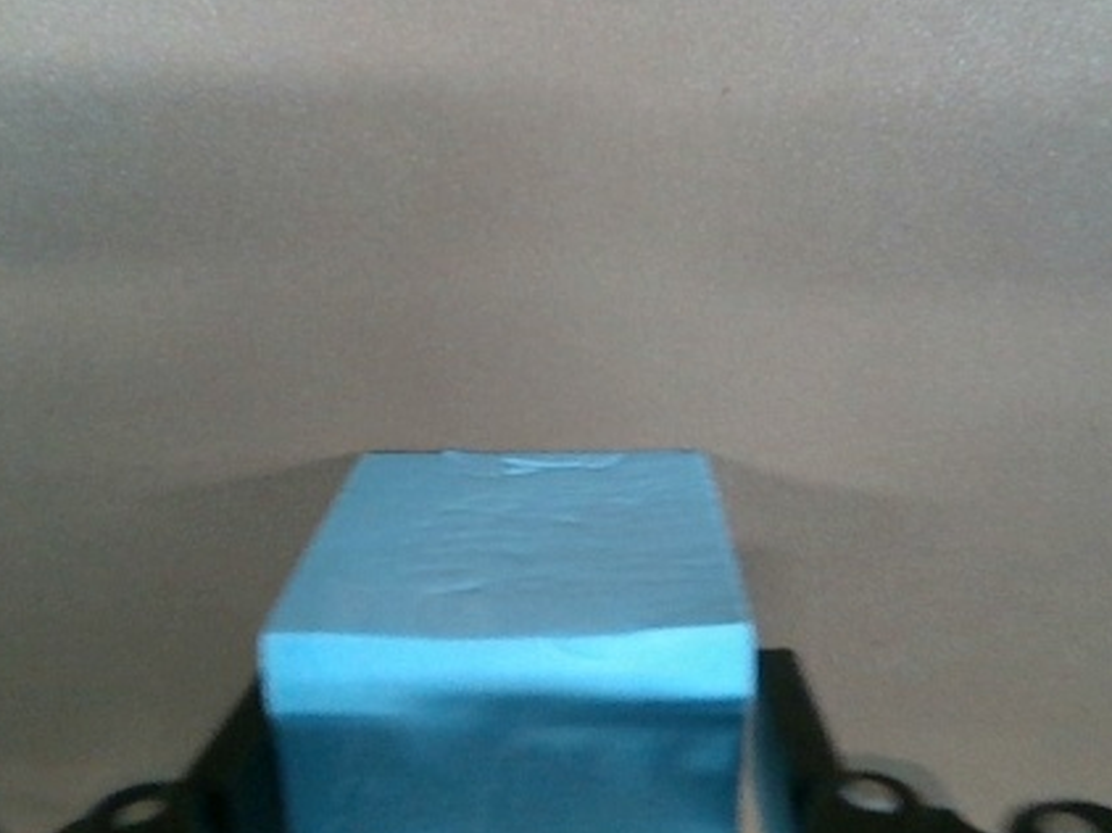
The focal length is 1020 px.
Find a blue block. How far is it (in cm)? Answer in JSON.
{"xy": [509, 633], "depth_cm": 12.6}
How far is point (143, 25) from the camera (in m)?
0.162
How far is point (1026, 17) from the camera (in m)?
0.166
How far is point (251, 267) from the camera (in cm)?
17.3
